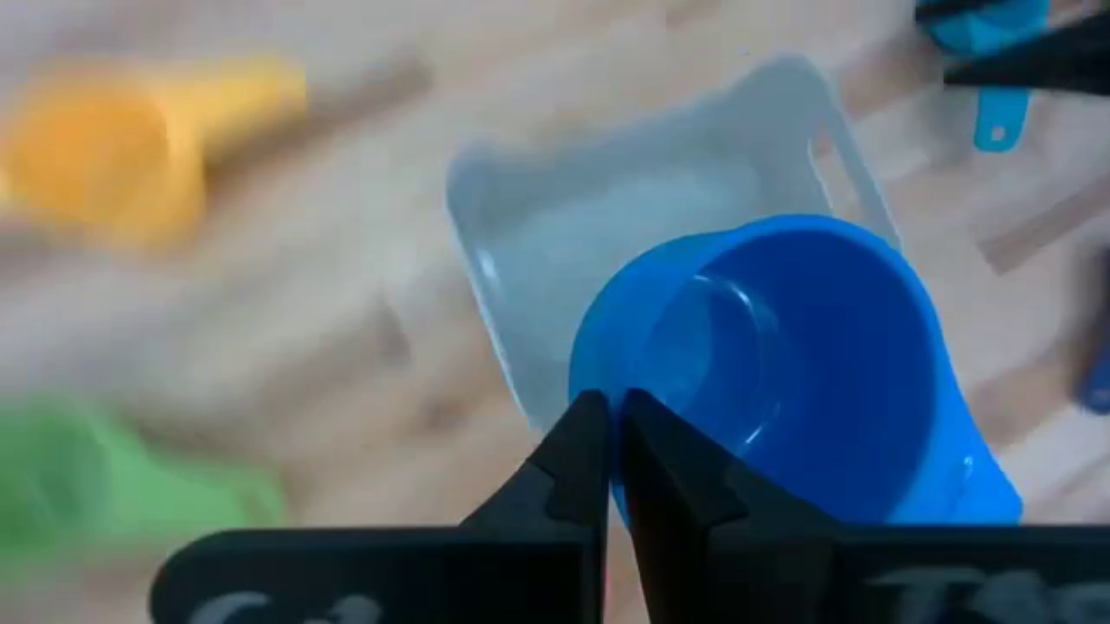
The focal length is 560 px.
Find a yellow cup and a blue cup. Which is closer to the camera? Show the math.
Yellow cup: at (117, 132), depth ≈ 28.2 cm
Blue cup: at (765, 321), depth ≈ 15.3 cm
Comparison: 15.3 < 28.2
Closer to the camera: blue cup
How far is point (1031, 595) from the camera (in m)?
0.036
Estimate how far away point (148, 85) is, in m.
0.267
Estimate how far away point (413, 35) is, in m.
0.337
